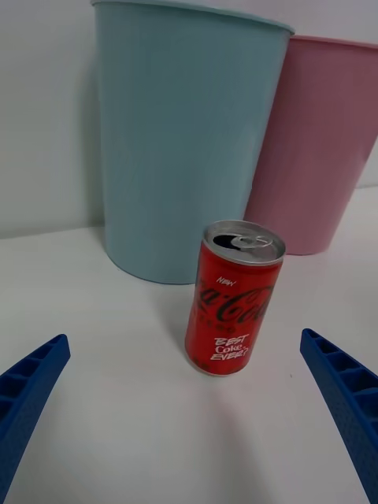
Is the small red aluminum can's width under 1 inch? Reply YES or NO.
NO
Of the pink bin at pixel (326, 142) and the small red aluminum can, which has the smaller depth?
small red aluminum can
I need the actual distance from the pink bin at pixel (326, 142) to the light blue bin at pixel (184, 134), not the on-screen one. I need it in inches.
6.5
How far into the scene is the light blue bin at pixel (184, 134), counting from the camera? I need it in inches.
9.3
